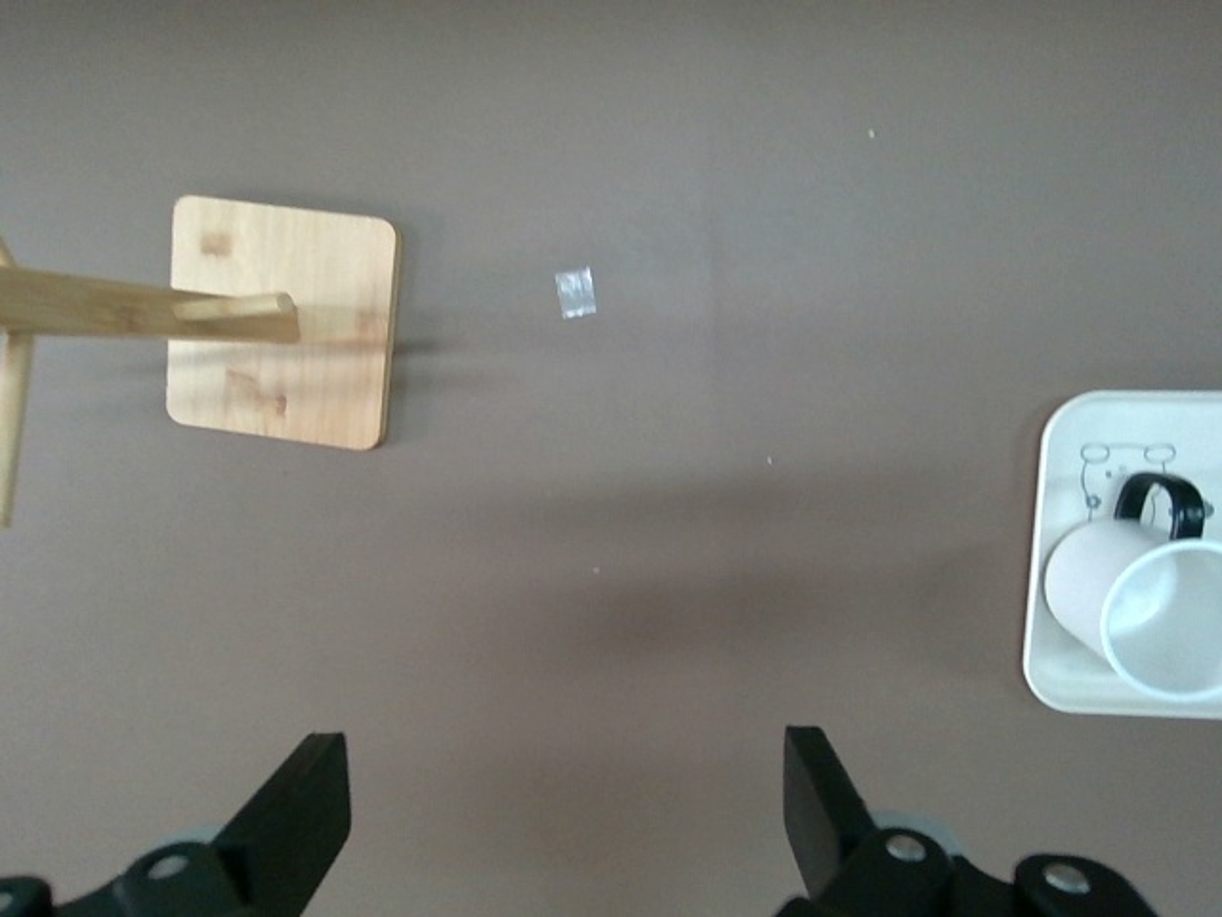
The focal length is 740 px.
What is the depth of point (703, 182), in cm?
48.7
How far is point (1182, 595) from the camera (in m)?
0.49
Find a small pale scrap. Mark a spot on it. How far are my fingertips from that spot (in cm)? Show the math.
Where the fingertips would meet: pixel (570, 746), depth ~ 16.4 cm
Small pale scrap: pixel (575, 291), depth ~ 50.3 cm
Ahead = object depth - fingertip depth = 50.3 - 16.4 = 33.9 cm
Right of the fingertips ~ -1.8 cm
Down from the fingertips ~ -18.1 cm
Total distance = sqrt(ahead**2 + right**2 + down**2) = sqrt(33.9**2 + (-1.8)**2 + (-18.1)**2) = 38.5 cm
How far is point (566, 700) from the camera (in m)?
0.55
